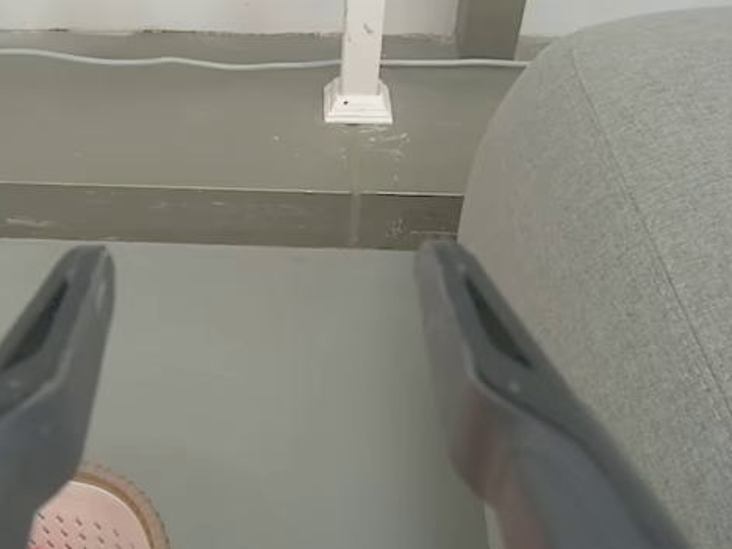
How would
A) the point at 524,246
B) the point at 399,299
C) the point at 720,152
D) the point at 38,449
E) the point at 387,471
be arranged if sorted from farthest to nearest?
1. the point at 399,299
2. the point at 387,471
3. the point at 524,246
4. the point at 720,152
5. the point at 38,449

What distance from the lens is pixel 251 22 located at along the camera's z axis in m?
0.966

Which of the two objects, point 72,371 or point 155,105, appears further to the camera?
point 155,105

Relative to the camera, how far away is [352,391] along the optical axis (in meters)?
0.648

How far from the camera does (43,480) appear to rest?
79 millimetres

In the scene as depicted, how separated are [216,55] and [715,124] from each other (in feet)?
2.149

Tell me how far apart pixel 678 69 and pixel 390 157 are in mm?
387

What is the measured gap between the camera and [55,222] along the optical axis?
0.730m

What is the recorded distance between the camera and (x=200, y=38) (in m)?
0.927

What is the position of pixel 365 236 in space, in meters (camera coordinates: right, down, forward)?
(-0.002, -0.037, 0.759)

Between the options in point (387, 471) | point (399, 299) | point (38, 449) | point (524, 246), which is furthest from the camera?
point (399, 299)

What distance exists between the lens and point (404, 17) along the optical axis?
3.262ft

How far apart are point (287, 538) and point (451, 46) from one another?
2.136 feet

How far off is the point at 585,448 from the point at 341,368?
58.8 cm

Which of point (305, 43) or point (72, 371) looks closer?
point (72, 371)

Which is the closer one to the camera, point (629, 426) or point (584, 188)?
point (629, 426)

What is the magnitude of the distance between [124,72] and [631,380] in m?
0.720

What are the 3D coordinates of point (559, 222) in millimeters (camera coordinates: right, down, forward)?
(91, -26, 388)

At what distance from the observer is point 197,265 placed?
29.02 inches

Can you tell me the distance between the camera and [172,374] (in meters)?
0.642

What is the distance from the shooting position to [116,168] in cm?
72.5

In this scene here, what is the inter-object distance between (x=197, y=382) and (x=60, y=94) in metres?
0.398

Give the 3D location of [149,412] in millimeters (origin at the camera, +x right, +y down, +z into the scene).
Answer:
(-175, 112, 616)
